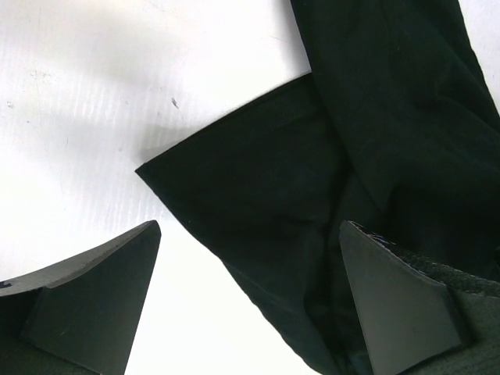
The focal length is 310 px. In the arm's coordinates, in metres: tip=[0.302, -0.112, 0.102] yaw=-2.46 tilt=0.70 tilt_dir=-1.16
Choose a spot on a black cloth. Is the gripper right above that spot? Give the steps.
Black cloth: pixel (383, 140)
Spot straight below the gripper: (225, 192)
Gap right in the image ≈ 0.114 m
Gap up in the image ≈ 0.039 m
Image right, in the arm's axes = (cos(yaw), sin(yaw)) = (cos(-2.46), sin(-2.46)) = (-0.777, -0.630)
Image up, in the arm's axes = (-sin(yaw), cos(yaw)) = (0.630, -0.777)
Move = gap right * image right + gap up * image up = 0.114 * (-0.777, -0.630) + 0.039 * (0.630, -0.777) = (-0.064, -0.102) m
Goal = tip + move = (0.302, -0.112) + (-0.064, -0.102) = (0.238, -0.214) m
Distance to move = sqrt((-0.064)^2 + (-0.102)^2) = 0.120 m
Lined up (within 0.02 m)? 0.120 >= 0.02, so no
